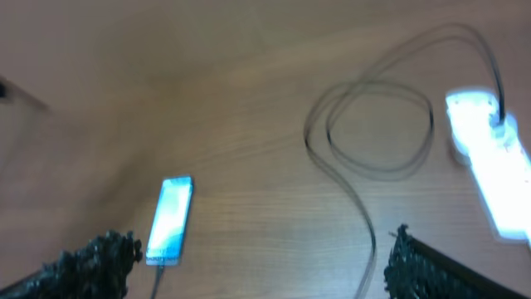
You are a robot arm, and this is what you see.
the phone located at x=168, y=228 real-world length:
17cm
the phone located at x=168, y=228 depth (from camera):
51cm
